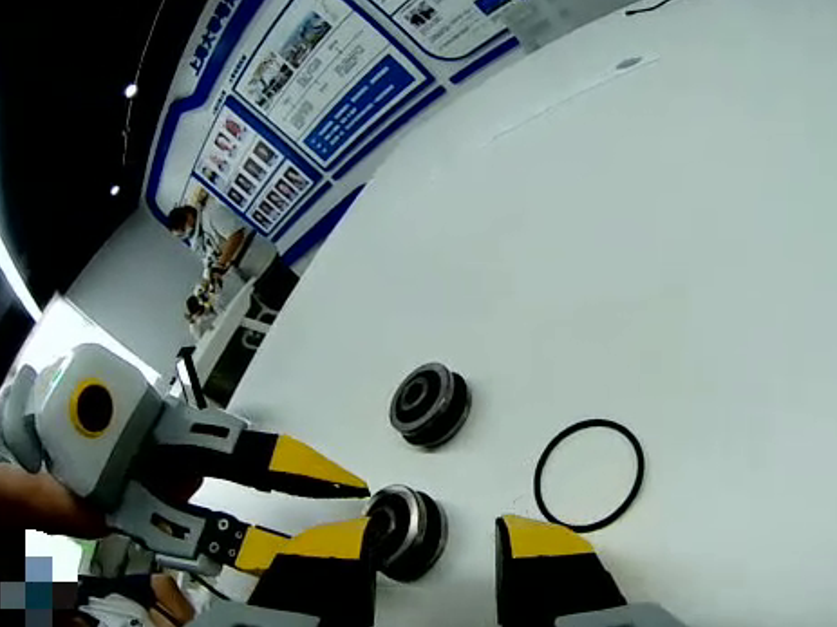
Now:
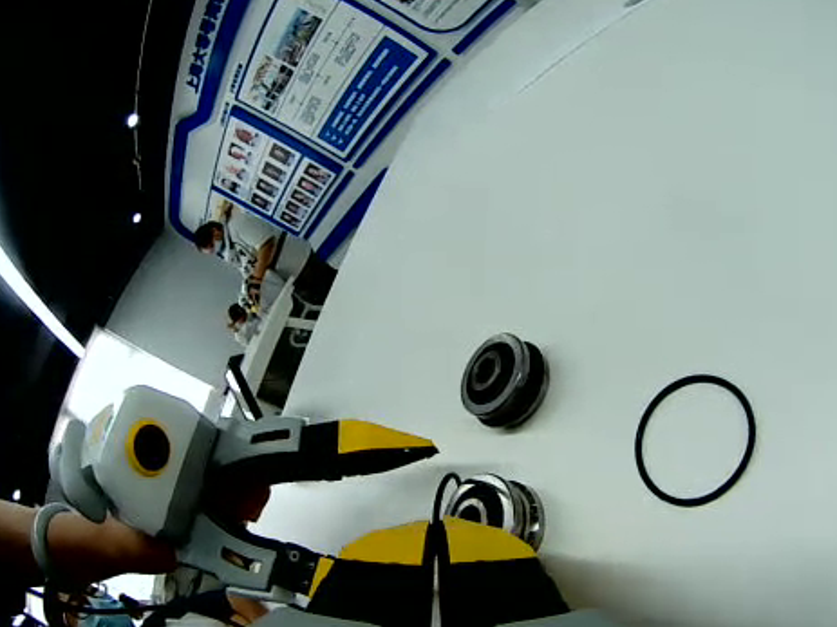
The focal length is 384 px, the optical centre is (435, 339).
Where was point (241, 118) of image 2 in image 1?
[233, 109]
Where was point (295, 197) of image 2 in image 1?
[270, 198]
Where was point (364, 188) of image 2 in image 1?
[338, 200]
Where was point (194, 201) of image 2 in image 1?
[172, 184]
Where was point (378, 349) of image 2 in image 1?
[324, 361]
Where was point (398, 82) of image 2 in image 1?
[391, 101]
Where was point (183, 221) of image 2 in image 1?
[158, 202]
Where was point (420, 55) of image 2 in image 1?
[418, 78]
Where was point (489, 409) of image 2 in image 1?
[412, 427]
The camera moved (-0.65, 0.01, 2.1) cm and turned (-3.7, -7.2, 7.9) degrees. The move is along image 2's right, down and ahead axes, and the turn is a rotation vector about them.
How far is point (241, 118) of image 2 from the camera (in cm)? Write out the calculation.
Match in image 1: (233, 109)
Lens distortion: too large to triangulate
Depth by eye ~ 231.6 cm
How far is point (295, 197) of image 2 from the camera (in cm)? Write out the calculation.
Match in image 1: (270, 198)
Lens distortion: too large to triangulate
Depth by eye ~ 302.8 cm
